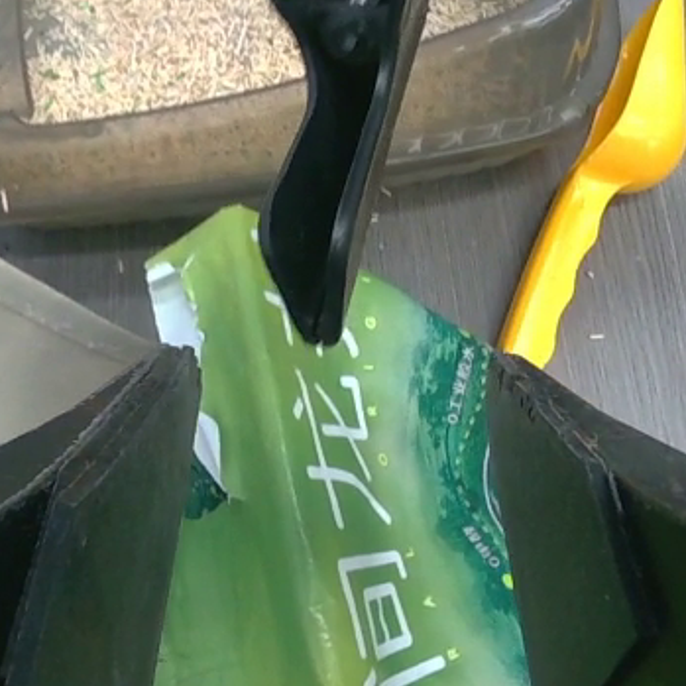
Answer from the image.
Zoomed in at the top of this image and scrolling down, which of the green pouch at column 341, row 604 or the yellow scoop at column 637, row 142 comes into view first? The yellow scoop
For a loop over y counting up from 0 in top-left-origin pixel coordinates, which is reached first, the green pouch at column 341, row 604 or the yellow scoop at column 637, row 142? The yellow scoop
For a person standing opposite the camera and facing it, which side of the yellow scoop at column 637, row 142 is the green pouch at column 341, row 604 on from their point of view, right or left? Right
If I'm facing the camera, should I look to my right or left of the yellow scoop at column 637, row 142 to find the green pouch at column 341, row 604? Right
Does the green pouch at column 341, row 604 fall short of being as close to the camera as the yellow scoop at column 637, row 142? No
